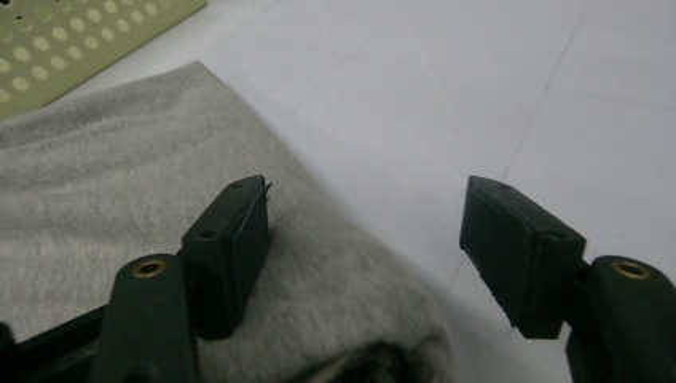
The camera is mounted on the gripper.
Estimate how far the counter at pixel column 480, row 88 lies from point column 625, row 83 in the physical scene. Answer in mm. Just the number.

66

Estimate how far the basket at pixel column 70, row 32 lies from point column 149, row 284 in the physical scene. Answer in mm. Just the number.

304

Estimate how far point column 598, row 141 lies from point column 85, row 50 in the physical scene. Answer in mm. Just the number.

357

Estimate how far point column 21, row 80 lies from point column 507, row 91 in the physical scene. Answer in mm. Just the number.

336

